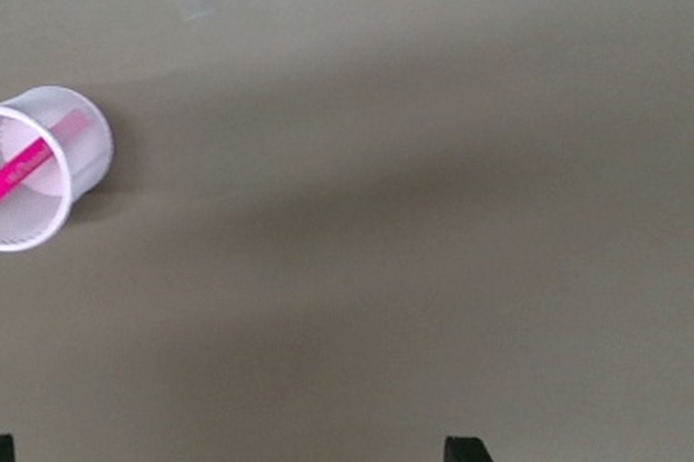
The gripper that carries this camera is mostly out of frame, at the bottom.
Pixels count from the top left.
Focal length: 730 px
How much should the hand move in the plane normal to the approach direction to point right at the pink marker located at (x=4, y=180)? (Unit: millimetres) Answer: 160 to the left, then 36 up
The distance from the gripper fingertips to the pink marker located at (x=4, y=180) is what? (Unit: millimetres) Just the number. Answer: 331
